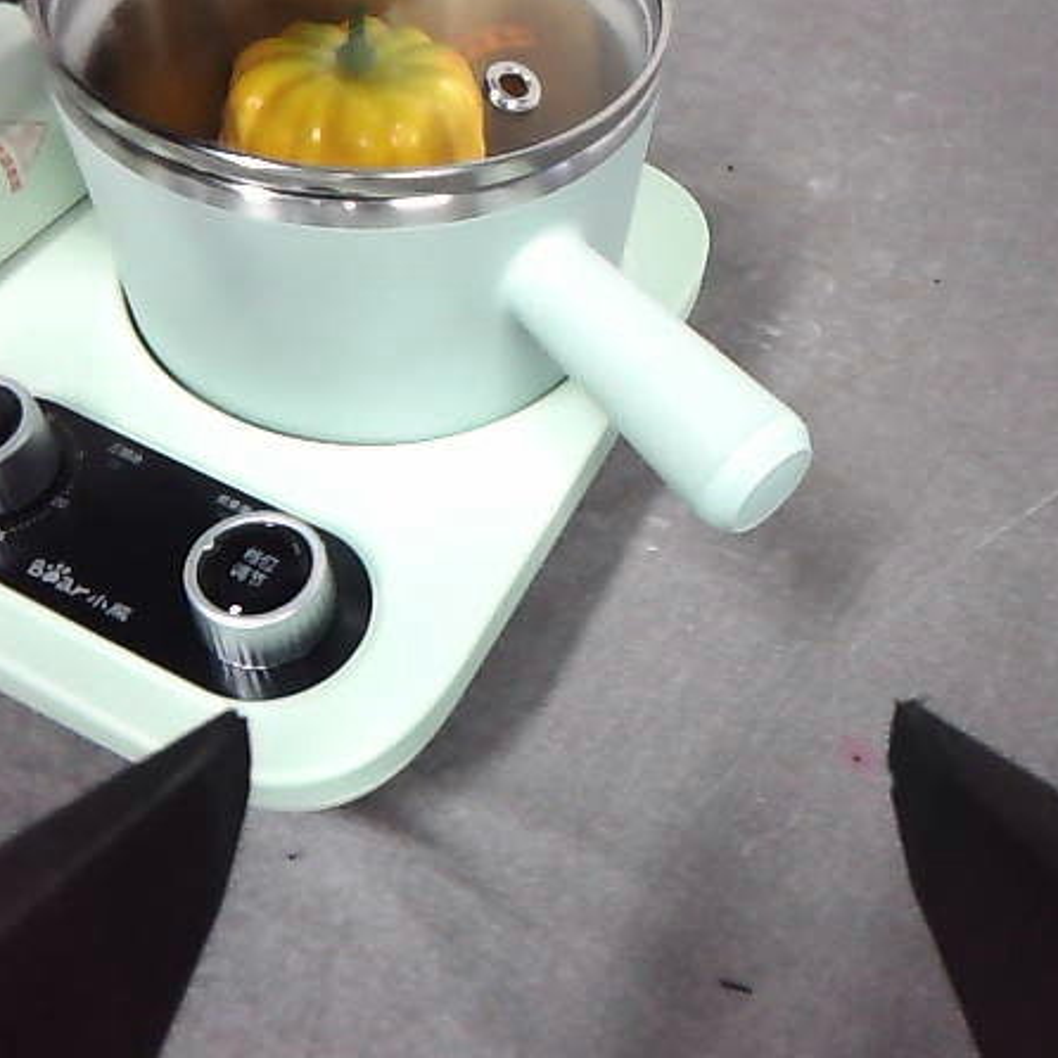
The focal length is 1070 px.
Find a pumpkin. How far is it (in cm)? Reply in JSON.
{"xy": [357, 98], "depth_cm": 30.9}
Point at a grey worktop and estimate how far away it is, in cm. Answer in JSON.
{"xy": [1021, 394], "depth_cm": 41.1}
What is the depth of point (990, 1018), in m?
0.099
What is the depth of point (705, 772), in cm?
31.1
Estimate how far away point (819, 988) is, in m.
0.280
